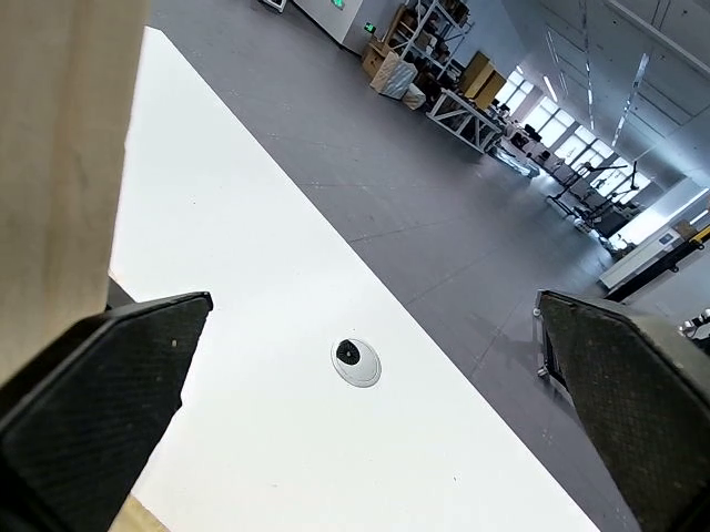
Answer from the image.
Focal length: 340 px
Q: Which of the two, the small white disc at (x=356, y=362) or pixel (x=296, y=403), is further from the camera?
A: small white disc at (x=356, y=362)
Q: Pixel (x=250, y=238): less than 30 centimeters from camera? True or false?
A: false
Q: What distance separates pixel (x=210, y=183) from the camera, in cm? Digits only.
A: 41.0
